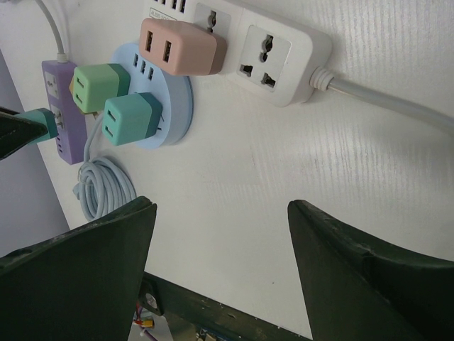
> If this photo were flipped upside down, would the teal plug at pixel (131, 118) appear below the white power strip at pixel (274, 52)?
no
> Would it be wrong to deny that the white power strip at pixel (274, 52) is to the right of the round power strip at pixel (172, 90), from the camera's perspective?
yes
> Suppose the photo is turned upside down. Does the white power strip at pixel (274, 52) end up nearer the top than the teal plug at pixel (131, 118)?
no
> Turn the picture a full 360 degrees. Is the white power strip at pixel (274, 52) now to the right or left of the round power strip at pixel (172, 90)?
right
